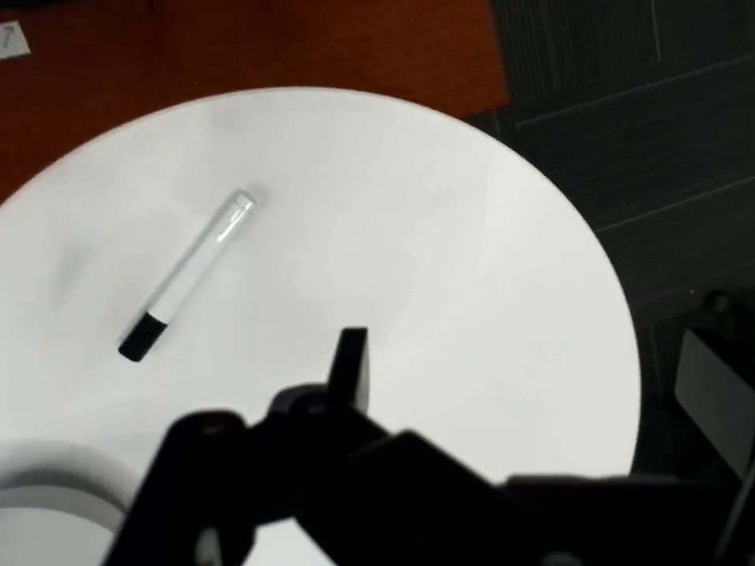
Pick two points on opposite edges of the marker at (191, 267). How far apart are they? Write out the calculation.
Physical span: about 14.0 cm
Edge pixels: (125, 356), (247, 193)
Span in pixels = sqrt((247 - 125)^2 + (356 - 193)^2) = 204 px
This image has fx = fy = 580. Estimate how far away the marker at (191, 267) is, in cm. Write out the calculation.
Depth = focal length * physical span / span in pixels = 580 * 14.0 / 204 = 39.8 cm
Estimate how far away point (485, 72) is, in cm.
123.0
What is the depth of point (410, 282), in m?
0.467
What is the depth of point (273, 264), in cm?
43.5
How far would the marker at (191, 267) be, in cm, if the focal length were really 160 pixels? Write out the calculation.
Depth = focal length * physical span / span in pixels = 160 * 14.0 / 204 = 11.0 cm
